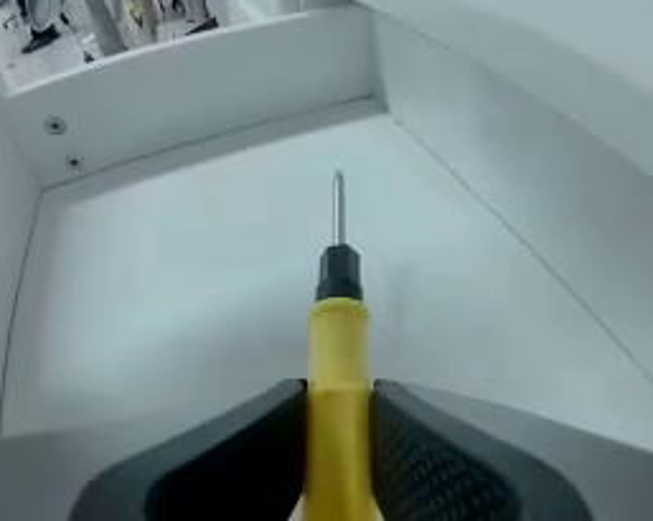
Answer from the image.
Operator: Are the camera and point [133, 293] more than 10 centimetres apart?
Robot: yes
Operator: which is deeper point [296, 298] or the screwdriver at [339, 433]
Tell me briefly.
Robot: Probably point [296, 298].
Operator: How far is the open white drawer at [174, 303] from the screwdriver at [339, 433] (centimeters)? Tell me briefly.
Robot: 13.0 centimetres or so.
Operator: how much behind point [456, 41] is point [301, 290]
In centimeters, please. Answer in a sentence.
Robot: That's about 11.2 centimetres.
